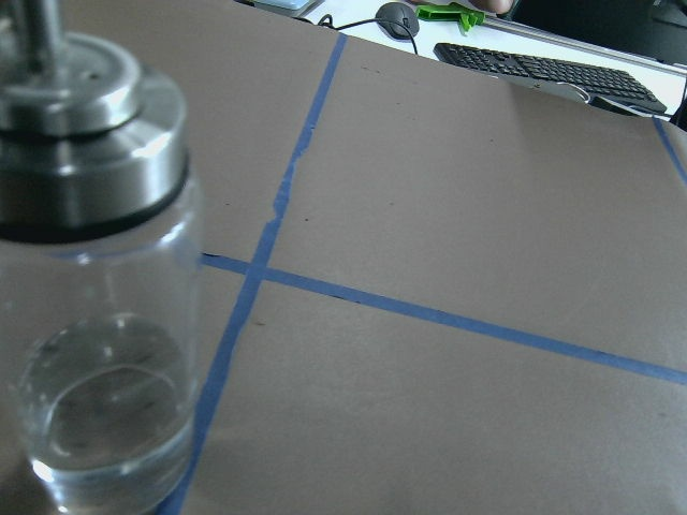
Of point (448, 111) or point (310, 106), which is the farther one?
point (448, 111)

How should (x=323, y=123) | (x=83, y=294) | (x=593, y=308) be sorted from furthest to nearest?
(x=323, y=123), (x=593, y=308), (x=83, y=294)

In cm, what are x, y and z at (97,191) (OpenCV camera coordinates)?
(-5.2, -1.3, 10.3)

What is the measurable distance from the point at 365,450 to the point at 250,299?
0.344ft

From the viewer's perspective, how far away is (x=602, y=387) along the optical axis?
0.305 meters

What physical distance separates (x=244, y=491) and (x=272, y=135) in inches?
11.03

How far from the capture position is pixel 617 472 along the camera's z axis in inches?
10.47

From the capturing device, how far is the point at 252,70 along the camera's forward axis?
0.479 meters

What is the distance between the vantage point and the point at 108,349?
0.142 meters

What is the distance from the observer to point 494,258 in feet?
1.205

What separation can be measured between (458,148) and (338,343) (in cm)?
26.5

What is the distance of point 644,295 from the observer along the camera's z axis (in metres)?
0.379

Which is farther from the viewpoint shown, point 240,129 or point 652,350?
point 240,129

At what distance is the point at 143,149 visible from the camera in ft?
0.360

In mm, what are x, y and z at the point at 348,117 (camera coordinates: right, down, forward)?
(3, -128, 459)

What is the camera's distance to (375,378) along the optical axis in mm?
270

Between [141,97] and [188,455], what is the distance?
0.159 meters

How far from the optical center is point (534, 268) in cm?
36.9

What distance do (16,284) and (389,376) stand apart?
195 millimetres

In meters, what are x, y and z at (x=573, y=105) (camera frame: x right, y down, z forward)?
(0.279, -0.183, 0.604)

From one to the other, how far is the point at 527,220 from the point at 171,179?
33.8 cm

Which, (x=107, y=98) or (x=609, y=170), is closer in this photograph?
(x=107, y=98)

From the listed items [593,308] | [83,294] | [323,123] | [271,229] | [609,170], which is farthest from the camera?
[609,170]
